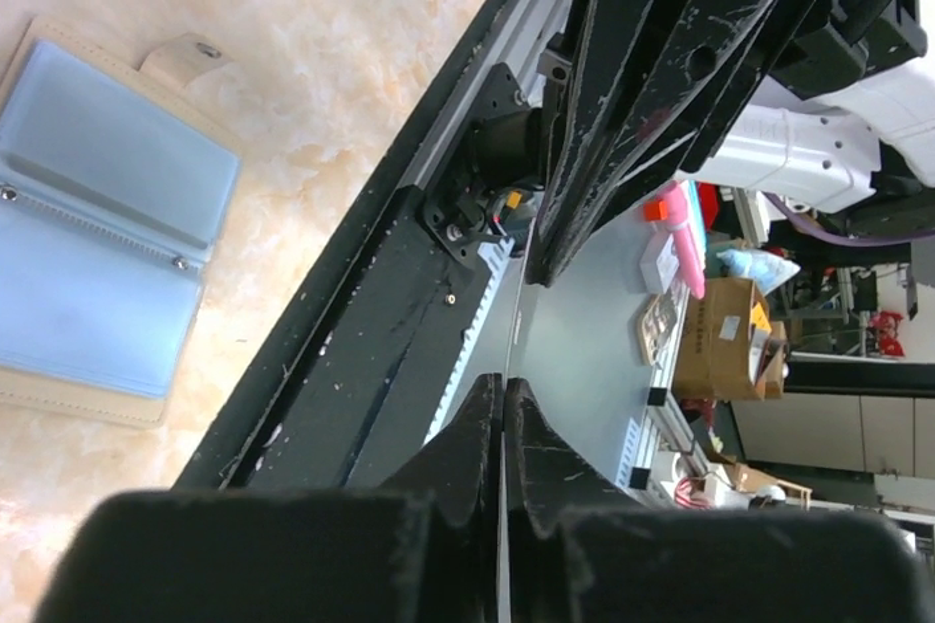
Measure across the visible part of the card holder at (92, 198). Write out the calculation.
Physical size ≈ 14.7 cm
Opposite edges: (22, 402), (129, 87)
Apparent size = √((129 − 22)² + (402 − 87)²) = 333 px
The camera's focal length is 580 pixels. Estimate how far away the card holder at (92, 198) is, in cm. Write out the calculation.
Depth = focal length × physical size ÷ apparent size = 580 × 14.7 ÷ 333 = 25.6 cm
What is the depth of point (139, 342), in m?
0.261
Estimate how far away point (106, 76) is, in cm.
25.7
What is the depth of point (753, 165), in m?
0.421
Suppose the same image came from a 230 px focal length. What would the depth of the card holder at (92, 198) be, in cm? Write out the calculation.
Depth = focal length × physical size ÷ apparent size = 230 × 14.7 ÷ 333 = 10.2 cm
